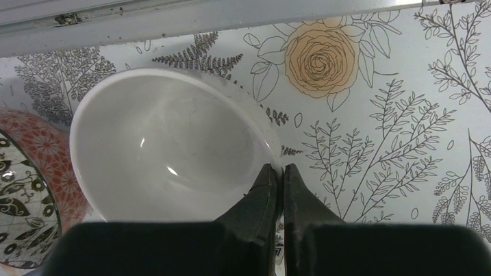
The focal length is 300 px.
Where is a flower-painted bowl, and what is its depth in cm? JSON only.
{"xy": [39, 204], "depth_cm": 23.5}
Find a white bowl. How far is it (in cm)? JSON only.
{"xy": [174, 138], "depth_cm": 18.1}
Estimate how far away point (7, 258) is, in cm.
20.8
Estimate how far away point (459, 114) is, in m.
0.153
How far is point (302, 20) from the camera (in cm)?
16.0
